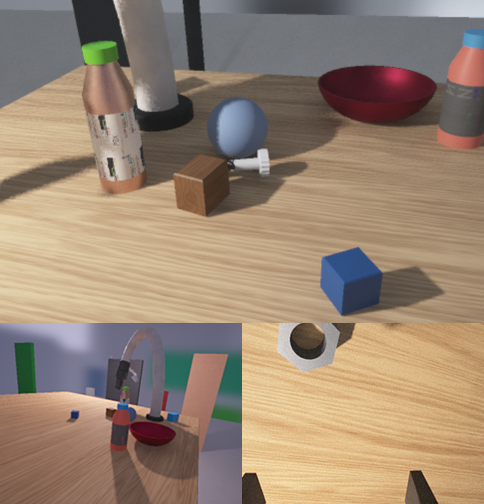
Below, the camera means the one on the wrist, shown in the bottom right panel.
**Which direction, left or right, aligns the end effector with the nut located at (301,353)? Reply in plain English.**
The answer is left.

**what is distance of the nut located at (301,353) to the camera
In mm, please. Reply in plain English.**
It's roughly 162 millimeters from the lens.

